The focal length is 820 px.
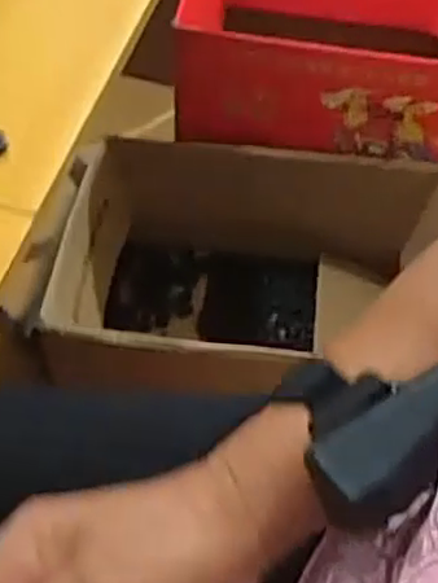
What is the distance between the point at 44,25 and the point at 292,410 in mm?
516

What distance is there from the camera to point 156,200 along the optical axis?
1.030 metres

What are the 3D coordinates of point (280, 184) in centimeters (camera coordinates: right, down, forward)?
(7.6, -13.2, 100.4)

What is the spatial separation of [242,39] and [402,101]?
192mm

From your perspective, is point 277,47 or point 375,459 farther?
point 277,47

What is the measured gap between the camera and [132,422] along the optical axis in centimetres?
50.0

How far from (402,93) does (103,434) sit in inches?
22.58

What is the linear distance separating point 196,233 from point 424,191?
293 millimetres

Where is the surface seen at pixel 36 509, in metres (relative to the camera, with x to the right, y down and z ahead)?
(-0.068, 0.082, 0.309)

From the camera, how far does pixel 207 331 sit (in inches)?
42.85

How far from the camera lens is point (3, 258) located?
0.487m

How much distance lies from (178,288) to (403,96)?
1.243 feet

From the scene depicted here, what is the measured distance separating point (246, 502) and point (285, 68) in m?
0.672

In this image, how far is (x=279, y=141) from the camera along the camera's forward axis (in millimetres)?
967

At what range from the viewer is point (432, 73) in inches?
34.36

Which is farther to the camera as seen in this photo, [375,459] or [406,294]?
[406,294]

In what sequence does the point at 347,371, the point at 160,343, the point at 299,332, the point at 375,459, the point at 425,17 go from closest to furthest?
the point at 375,459 < the point at 347,371 < the point at 160,343 < the point at 299,332 < the point at 425,17

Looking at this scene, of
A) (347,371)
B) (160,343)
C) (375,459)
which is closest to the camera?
(375,459)

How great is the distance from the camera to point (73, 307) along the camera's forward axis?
0.939 m

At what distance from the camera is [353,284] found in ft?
3.558

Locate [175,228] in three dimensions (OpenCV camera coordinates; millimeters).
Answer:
(-57, -83, 1063)

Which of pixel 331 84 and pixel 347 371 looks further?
pixel 331 84

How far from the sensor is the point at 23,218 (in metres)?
0.510
